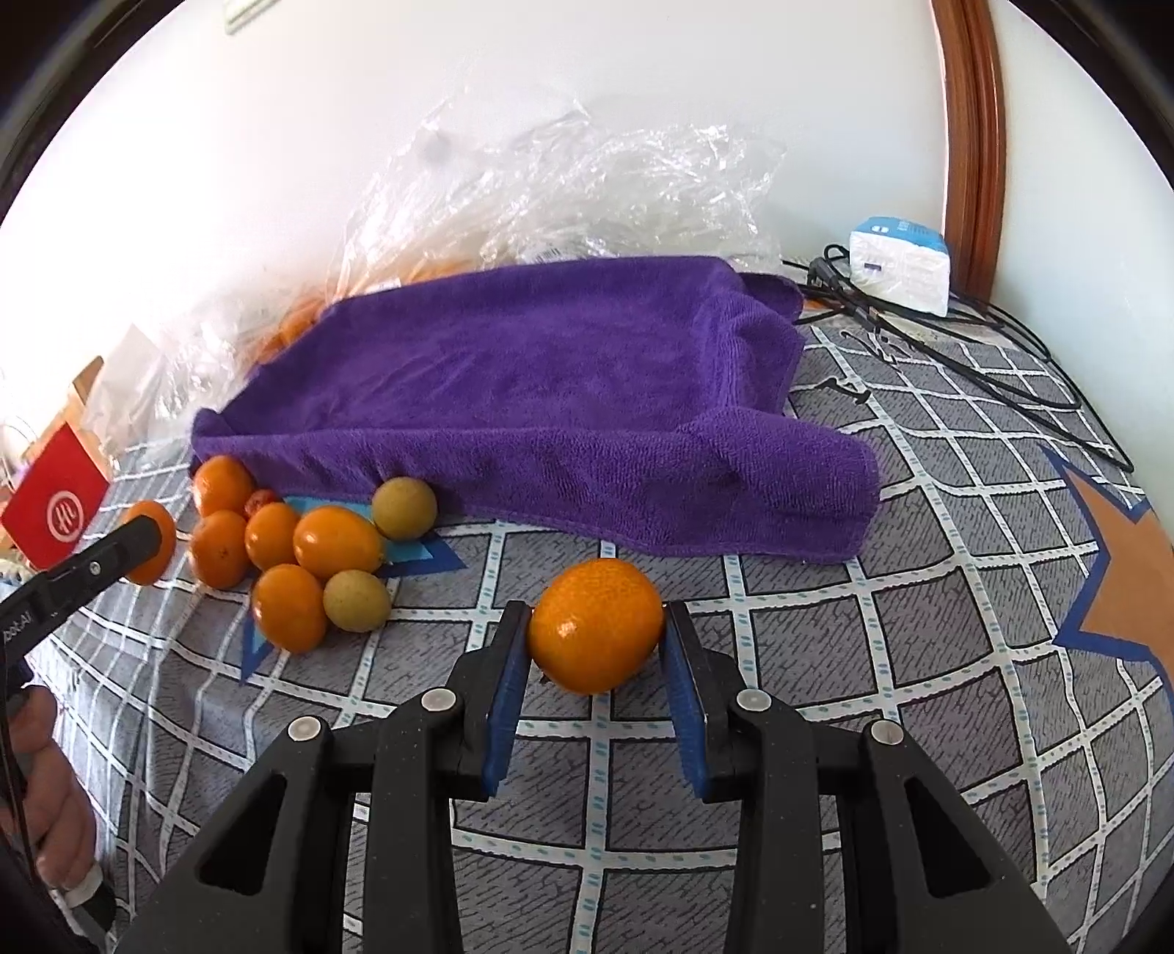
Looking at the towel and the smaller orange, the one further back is the towel.
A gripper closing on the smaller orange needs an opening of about 3.0 cm.
